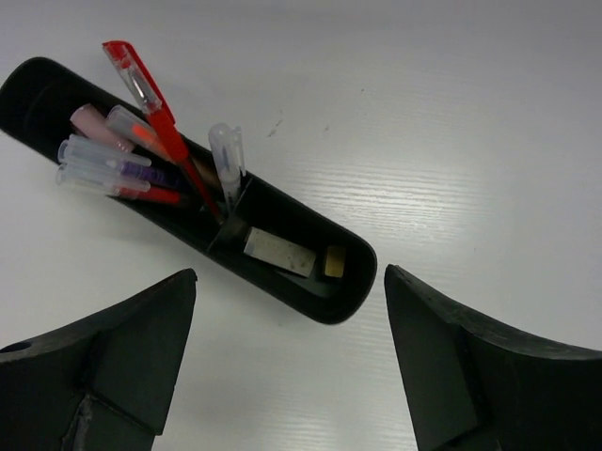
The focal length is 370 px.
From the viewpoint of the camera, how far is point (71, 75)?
21.5cm

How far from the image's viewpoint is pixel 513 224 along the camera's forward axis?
298 millimetres

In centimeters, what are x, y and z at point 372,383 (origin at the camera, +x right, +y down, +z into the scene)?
(5.4, 12.1, 28.9)

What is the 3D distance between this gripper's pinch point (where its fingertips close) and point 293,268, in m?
0.12

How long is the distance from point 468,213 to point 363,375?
0.505 feet

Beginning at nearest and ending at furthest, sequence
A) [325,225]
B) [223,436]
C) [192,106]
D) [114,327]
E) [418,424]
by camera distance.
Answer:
[114,327], [418,424], [325,225], [223,436], [192,106]

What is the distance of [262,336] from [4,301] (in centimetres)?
21.2

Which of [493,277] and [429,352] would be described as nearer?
[429,352]

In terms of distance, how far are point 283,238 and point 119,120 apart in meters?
0.13

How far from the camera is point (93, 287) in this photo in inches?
11.73

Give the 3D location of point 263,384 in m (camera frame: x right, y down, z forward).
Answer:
(-0.030, 0.122, 0.290)

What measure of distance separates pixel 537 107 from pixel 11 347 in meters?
0.37

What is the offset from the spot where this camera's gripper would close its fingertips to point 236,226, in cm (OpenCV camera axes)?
(-3.5, -2.0, 8.0)

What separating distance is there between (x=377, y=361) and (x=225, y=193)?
18.0 cm

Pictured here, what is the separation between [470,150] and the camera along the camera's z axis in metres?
0.30

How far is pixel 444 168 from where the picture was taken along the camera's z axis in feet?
0.99

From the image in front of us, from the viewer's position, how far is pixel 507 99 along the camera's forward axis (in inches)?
12.10

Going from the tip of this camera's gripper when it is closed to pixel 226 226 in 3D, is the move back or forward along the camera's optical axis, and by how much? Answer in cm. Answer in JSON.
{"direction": "forward", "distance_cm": 6.1}

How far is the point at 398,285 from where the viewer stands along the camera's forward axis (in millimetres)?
132

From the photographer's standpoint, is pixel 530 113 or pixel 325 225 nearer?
pixel 325 225

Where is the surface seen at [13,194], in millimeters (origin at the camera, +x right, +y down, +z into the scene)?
(-241, -28, 306)

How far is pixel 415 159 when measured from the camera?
0.997ft

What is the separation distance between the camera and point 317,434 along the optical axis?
0.937 ft

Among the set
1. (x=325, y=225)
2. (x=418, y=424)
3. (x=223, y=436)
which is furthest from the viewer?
(x=223, y=436)

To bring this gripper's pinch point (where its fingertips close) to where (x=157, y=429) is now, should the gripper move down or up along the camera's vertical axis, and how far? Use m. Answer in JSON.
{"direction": "down", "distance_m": 0.042}

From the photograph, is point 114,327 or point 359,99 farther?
point 359,99

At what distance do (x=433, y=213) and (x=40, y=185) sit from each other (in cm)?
32.5
